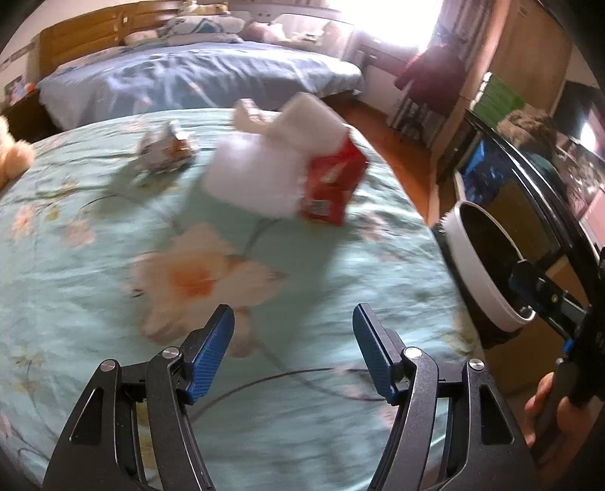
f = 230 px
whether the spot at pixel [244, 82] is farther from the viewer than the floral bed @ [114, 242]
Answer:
Yep
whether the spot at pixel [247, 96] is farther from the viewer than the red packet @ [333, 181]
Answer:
Yep
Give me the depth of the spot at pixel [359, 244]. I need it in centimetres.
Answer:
The depth is 20.7 cm.
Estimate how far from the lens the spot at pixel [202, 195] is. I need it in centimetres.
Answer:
20.5 cm, roughly.
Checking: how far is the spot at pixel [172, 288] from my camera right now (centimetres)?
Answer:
14.6 cm, roughly.
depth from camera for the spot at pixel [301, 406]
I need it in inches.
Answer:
4.6 in, roughly.
